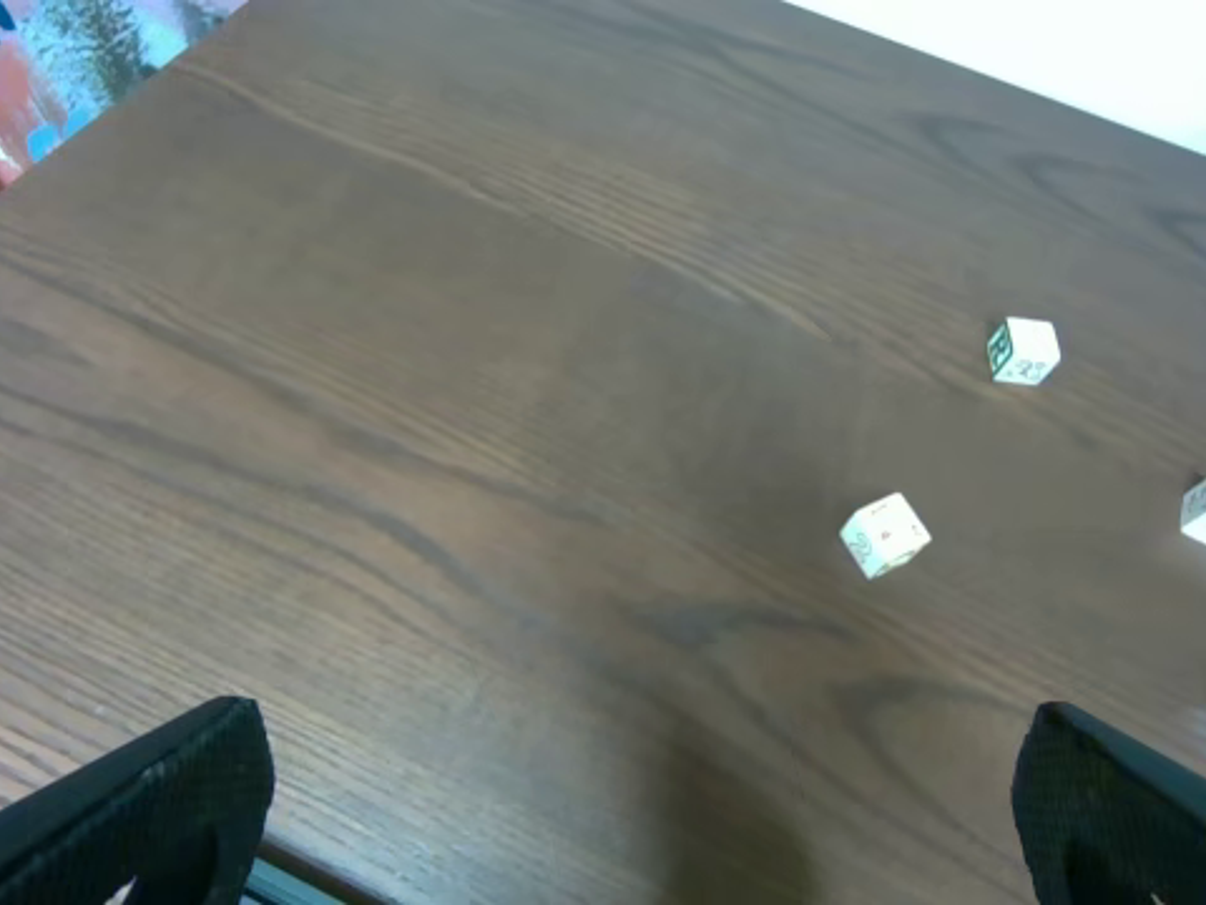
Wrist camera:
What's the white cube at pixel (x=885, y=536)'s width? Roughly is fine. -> About 4 cm
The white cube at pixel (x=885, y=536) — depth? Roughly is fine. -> About 43 cm
